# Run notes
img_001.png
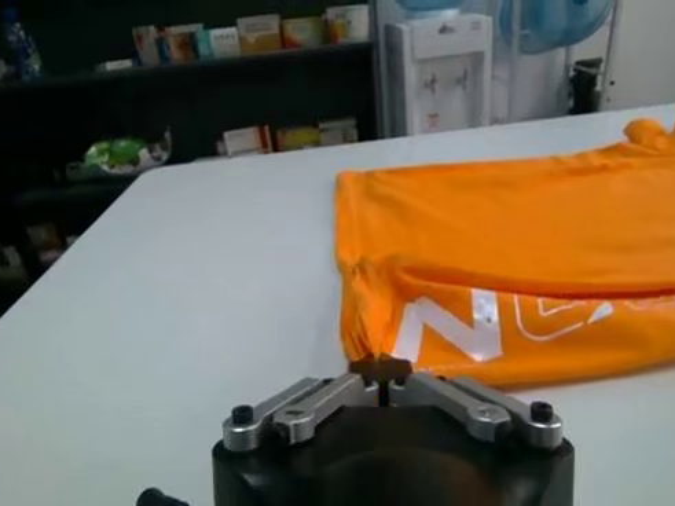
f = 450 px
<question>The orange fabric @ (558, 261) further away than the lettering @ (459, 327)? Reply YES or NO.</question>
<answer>YES</answer>
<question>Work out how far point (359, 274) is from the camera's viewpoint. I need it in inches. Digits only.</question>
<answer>11.9</answer>
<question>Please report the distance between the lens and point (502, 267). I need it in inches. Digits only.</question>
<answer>12.5</answer>
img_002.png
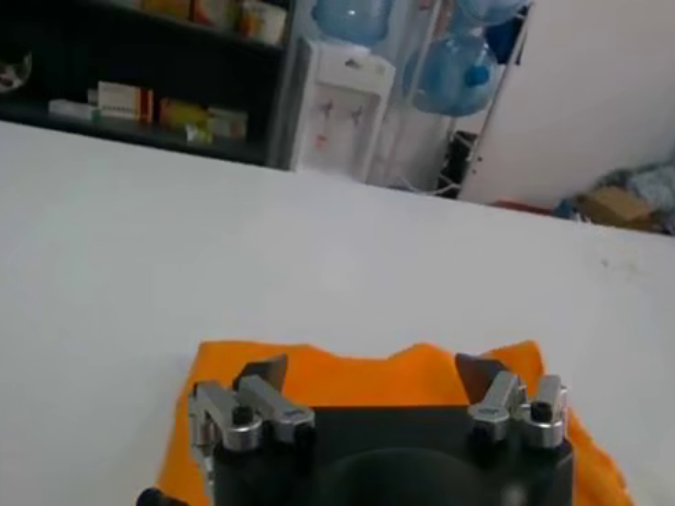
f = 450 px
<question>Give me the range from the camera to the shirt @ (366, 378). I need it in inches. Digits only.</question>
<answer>12.7</answer>
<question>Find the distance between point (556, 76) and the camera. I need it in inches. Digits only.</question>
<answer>80.5</answer>
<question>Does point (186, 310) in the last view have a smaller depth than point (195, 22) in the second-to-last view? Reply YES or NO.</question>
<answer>YES</answer>
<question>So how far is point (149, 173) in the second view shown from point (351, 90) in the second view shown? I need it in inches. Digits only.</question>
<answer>44.0</answer>
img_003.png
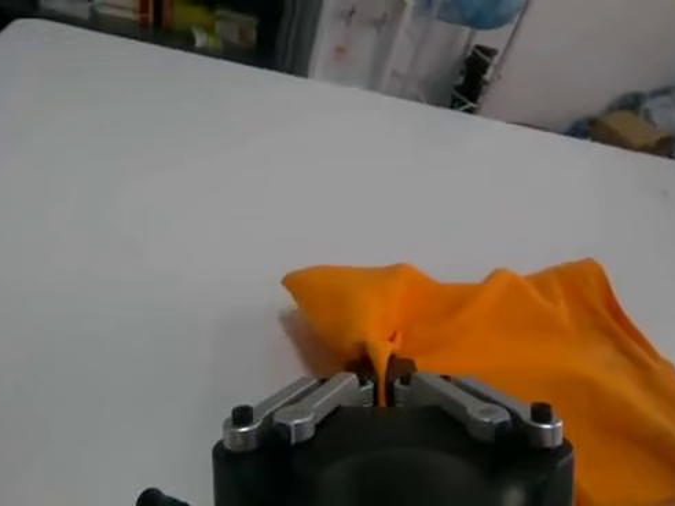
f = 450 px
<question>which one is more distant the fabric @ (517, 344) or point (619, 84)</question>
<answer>point (619, 84)</answer>
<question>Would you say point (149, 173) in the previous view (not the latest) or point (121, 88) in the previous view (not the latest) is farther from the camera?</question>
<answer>point (121, 88) in the previous view (not the latest)</answer>
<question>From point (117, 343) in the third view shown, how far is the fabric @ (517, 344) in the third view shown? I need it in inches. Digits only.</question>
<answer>9.4</answer>
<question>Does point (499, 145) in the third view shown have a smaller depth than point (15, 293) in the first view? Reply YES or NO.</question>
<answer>YES</answer>
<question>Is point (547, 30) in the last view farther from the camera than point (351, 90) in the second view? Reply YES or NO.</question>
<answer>YES</answer>
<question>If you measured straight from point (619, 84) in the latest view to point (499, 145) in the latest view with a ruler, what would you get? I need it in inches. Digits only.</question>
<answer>86.3</answer>
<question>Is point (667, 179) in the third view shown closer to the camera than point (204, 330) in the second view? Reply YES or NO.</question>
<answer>NO</answer>
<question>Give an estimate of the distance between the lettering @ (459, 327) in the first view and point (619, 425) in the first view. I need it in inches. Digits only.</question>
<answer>3.6</answer>
